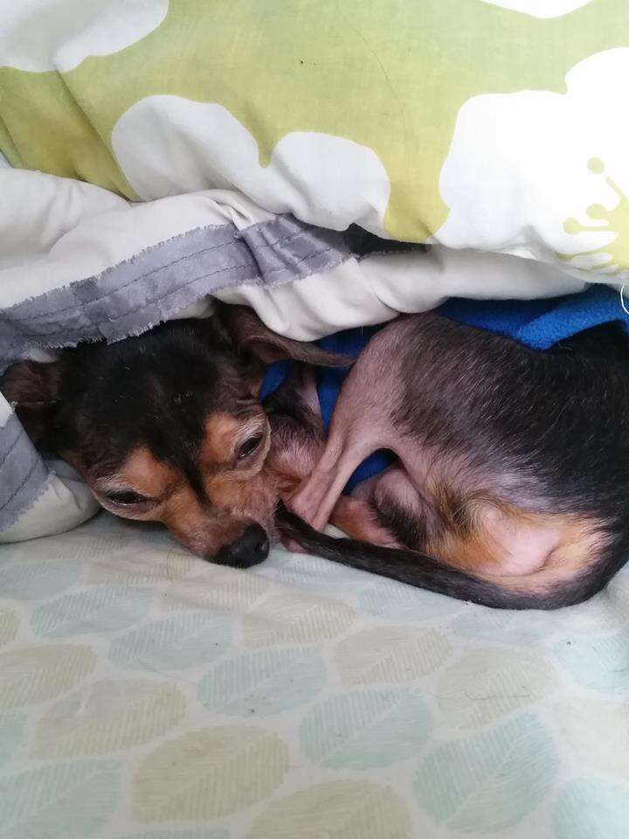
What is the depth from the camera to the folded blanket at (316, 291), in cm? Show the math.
Edges: (0, 287), (583, 287)
True size across the view ≈ 21.3 cm
Size in pixels = 583 - 0 = 583 px
Focal length ≈ 770 px
Distance from the camera = focal length · true size / size in pixels = 770 · 21.3 / 583 = 28.1 cm
